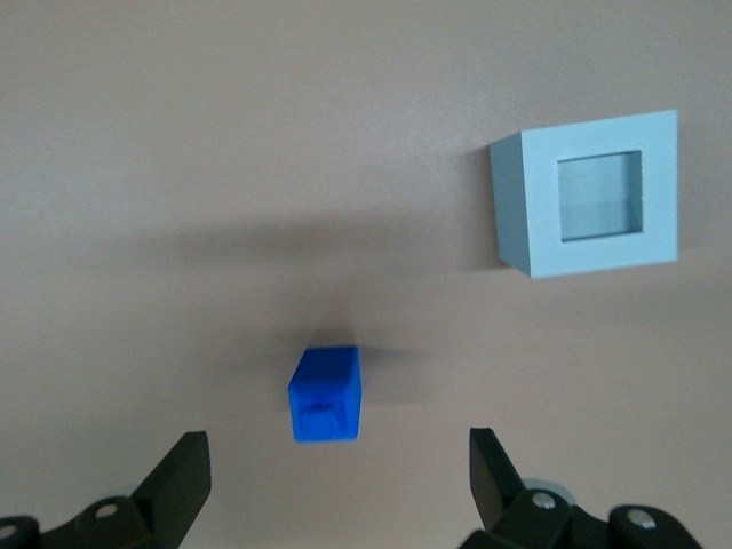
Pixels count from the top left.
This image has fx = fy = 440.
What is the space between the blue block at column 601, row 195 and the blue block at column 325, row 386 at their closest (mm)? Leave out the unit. 131
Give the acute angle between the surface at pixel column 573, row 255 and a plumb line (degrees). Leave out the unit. 89
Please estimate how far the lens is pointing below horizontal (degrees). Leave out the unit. 79
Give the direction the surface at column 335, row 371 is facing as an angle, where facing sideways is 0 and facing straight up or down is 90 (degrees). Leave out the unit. 0
